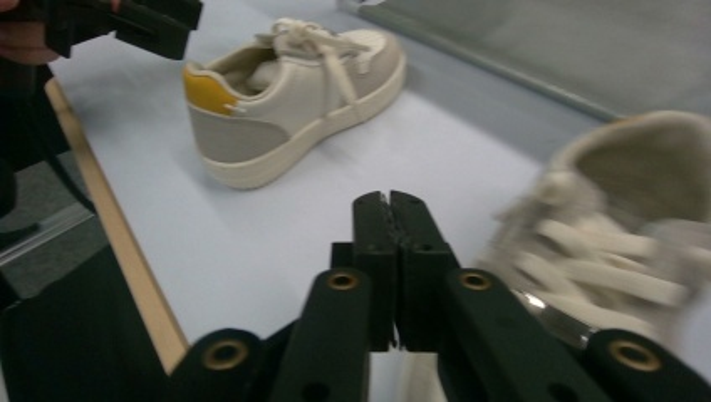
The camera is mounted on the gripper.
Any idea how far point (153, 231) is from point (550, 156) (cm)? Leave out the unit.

24.3

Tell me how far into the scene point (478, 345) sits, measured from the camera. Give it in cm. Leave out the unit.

5.5

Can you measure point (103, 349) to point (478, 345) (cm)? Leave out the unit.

29.4

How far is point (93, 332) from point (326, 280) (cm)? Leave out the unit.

28.1

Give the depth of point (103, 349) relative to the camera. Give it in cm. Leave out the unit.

25.6

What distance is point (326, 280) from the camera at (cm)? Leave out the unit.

7.1

